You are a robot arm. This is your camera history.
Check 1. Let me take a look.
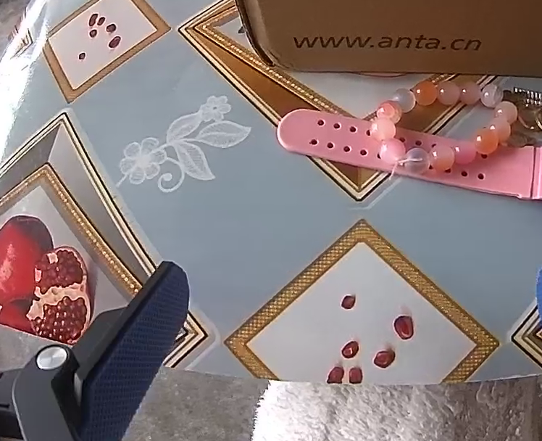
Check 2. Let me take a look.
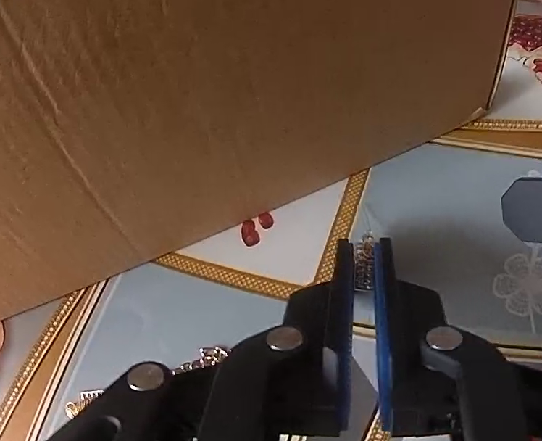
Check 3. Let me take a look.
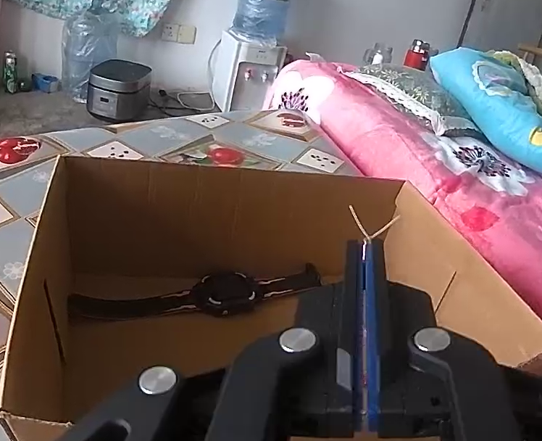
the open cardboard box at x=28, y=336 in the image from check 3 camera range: 19 centimetres
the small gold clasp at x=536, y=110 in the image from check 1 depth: 16 centimetres
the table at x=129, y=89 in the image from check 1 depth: 21 centimetres
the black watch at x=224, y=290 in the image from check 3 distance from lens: 36 centimetres
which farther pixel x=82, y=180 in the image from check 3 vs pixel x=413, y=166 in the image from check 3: Pixel x=413, y=166 in the image from check 3
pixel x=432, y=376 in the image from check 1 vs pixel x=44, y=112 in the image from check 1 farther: Pixel x=44, y=112 in the image from check 1
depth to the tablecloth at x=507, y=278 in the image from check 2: 13 centimetres
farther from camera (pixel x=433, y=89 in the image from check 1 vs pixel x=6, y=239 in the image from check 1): Pixel x=6, y=239 in the image from check 1
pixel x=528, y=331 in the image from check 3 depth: 24 centimetres
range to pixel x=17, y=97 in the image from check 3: 171 centimetres
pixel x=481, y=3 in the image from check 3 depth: 230 centimetres
